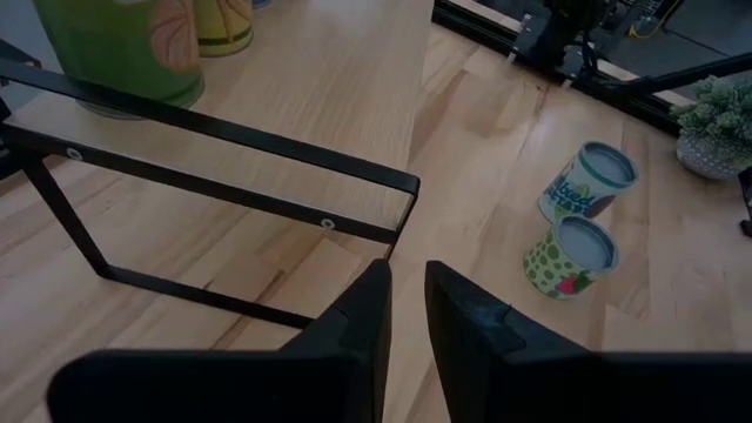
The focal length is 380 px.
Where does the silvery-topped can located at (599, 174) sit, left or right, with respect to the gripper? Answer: right
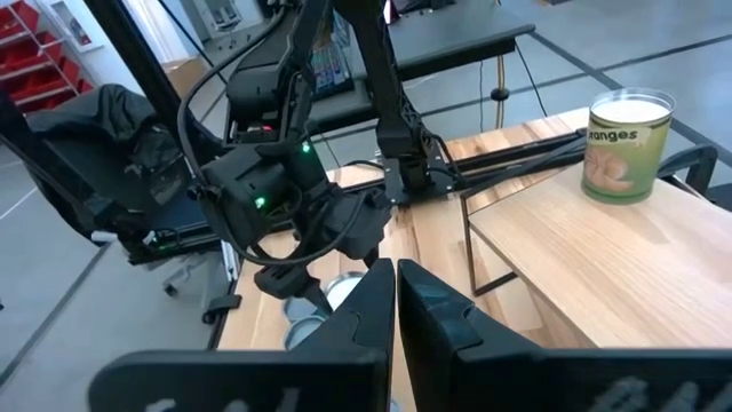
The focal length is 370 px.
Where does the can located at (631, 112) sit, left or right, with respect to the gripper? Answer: right
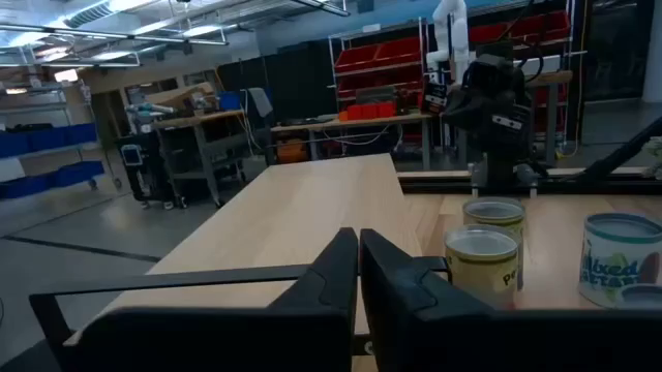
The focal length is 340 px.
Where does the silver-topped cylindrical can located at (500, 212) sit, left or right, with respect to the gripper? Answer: right
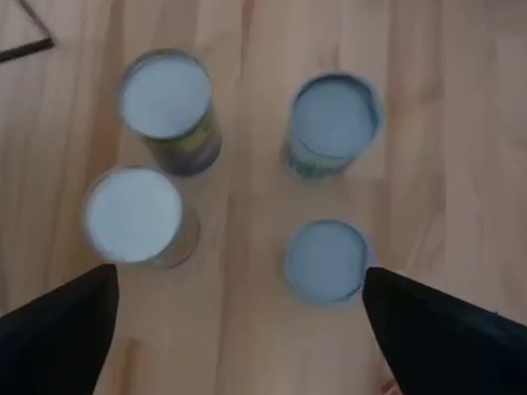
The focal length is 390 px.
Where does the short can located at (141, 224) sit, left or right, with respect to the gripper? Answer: left
